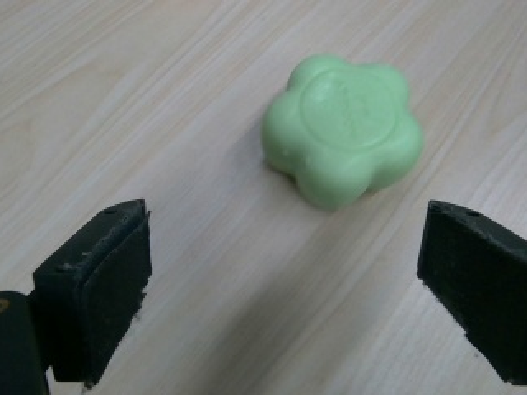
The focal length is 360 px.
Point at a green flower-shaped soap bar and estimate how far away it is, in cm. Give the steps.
Position in the image: (341, 129)
Opposite edges: (296, 179), (398, 71)
Size in the image = sqrt((398 - 296)**2 + (179 - 71)**2) = 149 px
Physical size ~ 6.1 cm
Depth = focal length * physical size / size in the image = 360 * 6.1 / 149 = 14.7 cm
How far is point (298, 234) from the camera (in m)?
0.16
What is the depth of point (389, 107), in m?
0.14
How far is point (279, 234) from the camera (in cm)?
15.9
